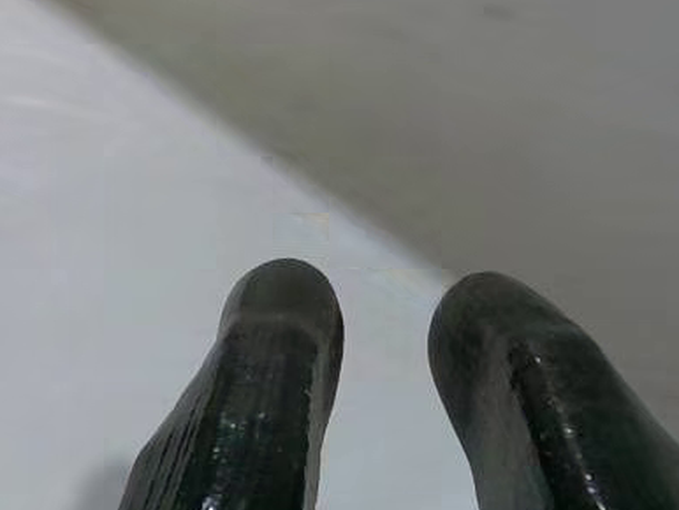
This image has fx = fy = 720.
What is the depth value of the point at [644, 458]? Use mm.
62 mm
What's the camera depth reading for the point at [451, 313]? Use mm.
94 mm
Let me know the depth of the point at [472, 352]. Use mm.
87 mm
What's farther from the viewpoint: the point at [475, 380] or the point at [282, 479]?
The point at [475, 380]
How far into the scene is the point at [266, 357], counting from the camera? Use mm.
71 mm
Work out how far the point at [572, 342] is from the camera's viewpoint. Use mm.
75 mm
